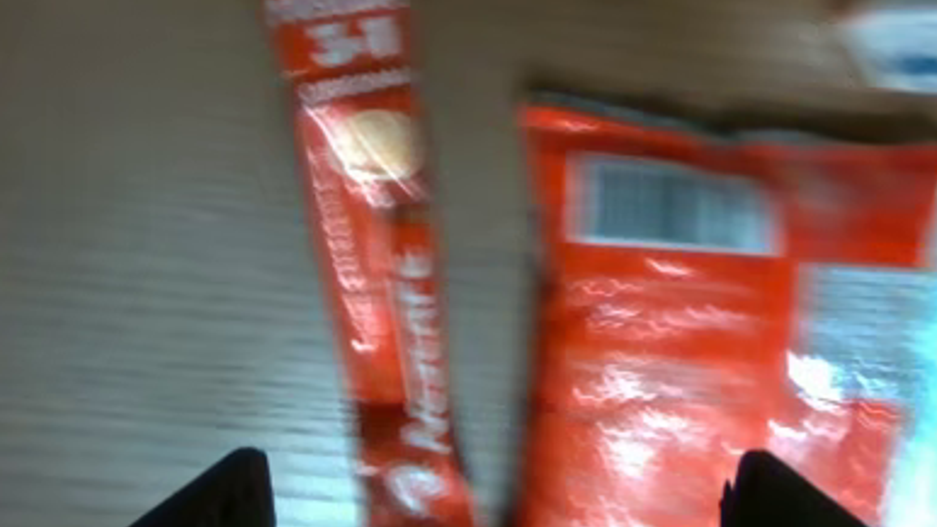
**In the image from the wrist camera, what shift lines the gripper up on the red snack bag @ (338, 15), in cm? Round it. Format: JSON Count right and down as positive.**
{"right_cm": -3, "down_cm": -3}

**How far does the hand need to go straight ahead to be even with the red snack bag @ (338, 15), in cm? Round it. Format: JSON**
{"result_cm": 11}

